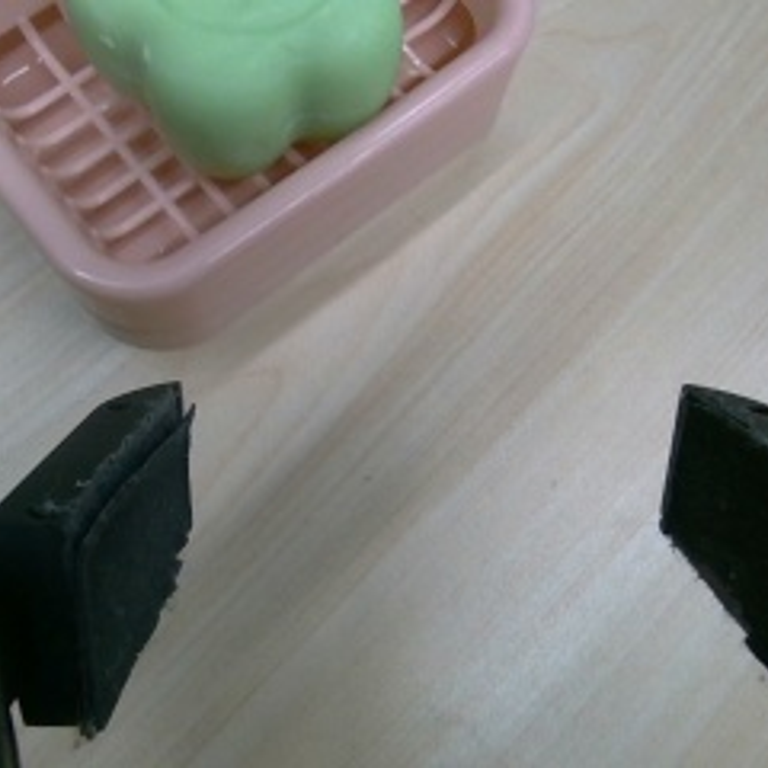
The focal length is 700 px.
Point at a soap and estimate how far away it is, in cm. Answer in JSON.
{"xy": [241, 75], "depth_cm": 12.4}
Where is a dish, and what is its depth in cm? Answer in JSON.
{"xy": [171, 273], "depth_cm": 13.3}
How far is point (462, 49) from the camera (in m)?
0.173
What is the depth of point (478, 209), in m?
0.180
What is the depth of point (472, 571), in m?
0.163
